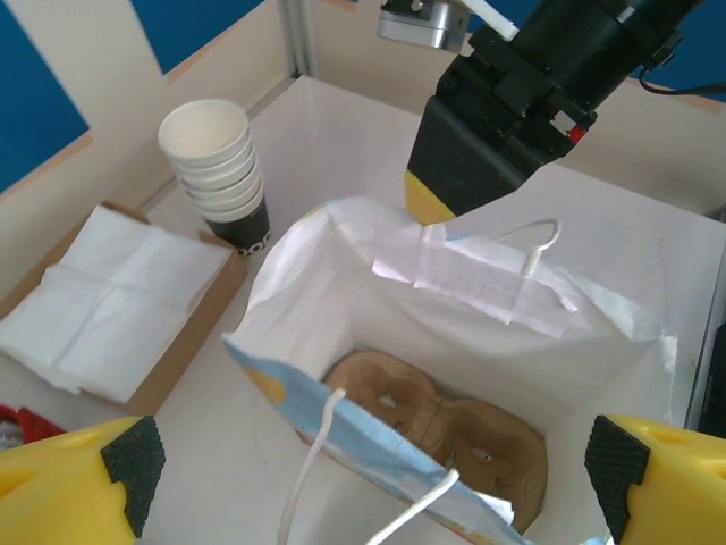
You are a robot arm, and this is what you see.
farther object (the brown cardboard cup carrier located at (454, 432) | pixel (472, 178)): the brown cardboard cup carrier located at (454, 432)
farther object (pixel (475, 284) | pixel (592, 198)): pixel (592, 198)
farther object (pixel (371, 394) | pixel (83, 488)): pixel (371, 394)
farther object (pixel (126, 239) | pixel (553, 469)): pixel (126, 239)
